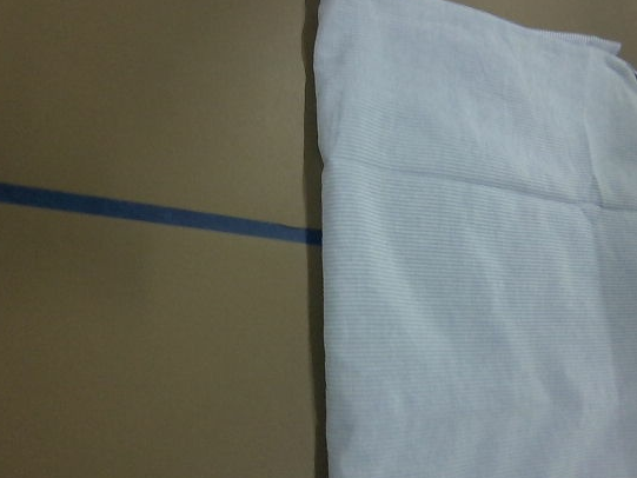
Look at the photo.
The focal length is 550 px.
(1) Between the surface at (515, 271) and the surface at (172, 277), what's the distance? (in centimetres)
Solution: About 22.4cm.
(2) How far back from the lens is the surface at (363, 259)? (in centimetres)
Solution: About 31.7cm.
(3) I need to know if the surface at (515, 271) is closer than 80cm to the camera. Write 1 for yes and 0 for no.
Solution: 1
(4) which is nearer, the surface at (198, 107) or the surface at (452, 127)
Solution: The surface at (198, 107).
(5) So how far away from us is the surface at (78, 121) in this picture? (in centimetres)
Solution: About 28.0cm.
